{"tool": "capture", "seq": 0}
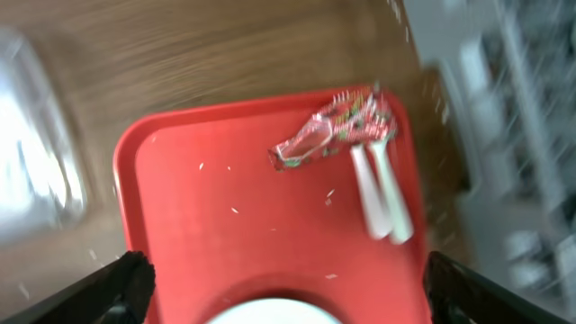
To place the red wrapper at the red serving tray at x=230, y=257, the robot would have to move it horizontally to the left in the image.
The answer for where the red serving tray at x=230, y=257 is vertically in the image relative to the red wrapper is down.
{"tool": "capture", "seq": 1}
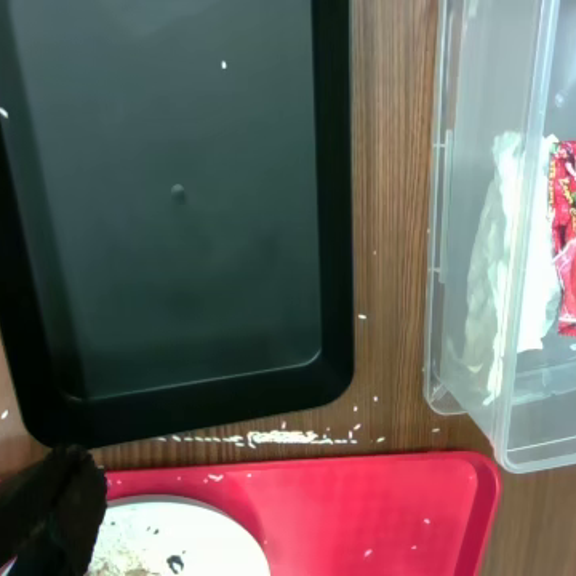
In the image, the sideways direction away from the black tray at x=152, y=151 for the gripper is right.
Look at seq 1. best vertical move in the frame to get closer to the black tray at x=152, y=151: up
